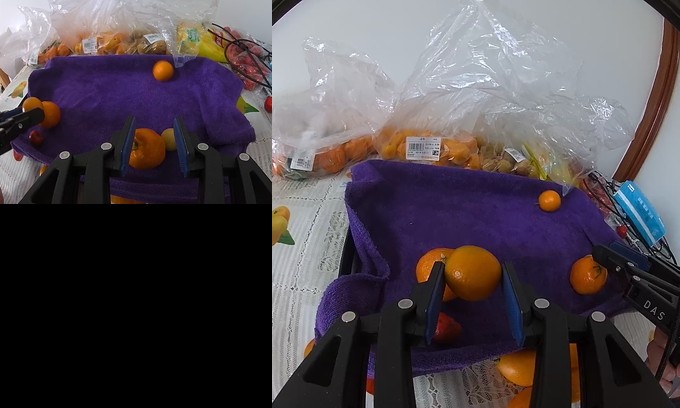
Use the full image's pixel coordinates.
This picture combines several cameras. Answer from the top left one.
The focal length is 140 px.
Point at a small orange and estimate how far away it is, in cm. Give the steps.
Pixel: (162, 70)
Edge pixels: (155, 63), (170, 78)
Size in the image = √((170 - 155)² + (78 - 63)²) = 21 px
Actual size ≈ 3.6 cm
Depth = focal length × actual size / size in the image = 140 × 3.6 / 21 = 24.0 cm
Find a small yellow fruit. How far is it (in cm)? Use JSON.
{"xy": [169, 139], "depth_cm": 13.8}
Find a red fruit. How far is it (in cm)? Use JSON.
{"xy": [270, 104], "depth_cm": 17.0}
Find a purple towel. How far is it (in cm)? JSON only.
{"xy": [111, 89], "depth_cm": 22.8}
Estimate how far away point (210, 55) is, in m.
0.262
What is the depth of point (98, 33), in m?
0.284
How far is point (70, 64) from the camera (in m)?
0.257
